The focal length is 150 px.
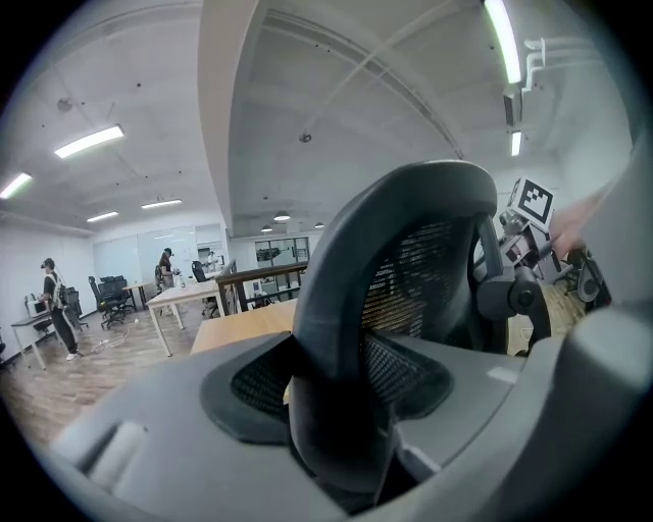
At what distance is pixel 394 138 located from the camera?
115.30 inches

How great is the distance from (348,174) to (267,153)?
264.7 cm

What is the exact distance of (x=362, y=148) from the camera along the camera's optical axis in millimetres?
3329

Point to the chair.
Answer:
(409, 285)

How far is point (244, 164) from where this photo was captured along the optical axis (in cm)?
316.6

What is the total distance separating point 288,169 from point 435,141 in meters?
4.01

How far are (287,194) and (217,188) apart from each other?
3789mm

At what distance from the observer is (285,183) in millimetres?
4552

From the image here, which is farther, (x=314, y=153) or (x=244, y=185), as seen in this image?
(x=244, y=185)

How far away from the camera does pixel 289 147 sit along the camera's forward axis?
2.95m

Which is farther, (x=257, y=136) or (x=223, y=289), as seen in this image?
(x=257, y=136)

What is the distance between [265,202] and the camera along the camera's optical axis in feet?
18.71

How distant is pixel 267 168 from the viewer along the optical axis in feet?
11.77

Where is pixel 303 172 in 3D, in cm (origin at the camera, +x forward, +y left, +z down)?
(415.7, 66.4, -255.3)

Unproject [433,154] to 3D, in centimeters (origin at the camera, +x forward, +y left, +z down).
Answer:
(348.5, -316.3, -311.2)

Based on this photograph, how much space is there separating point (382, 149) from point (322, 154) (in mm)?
1563

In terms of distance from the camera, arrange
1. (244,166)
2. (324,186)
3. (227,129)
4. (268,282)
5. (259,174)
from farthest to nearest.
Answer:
(268,282) > (324,186) > (259,174) > (244,166) > (227,129)

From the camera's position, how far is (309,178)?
15.016 feet
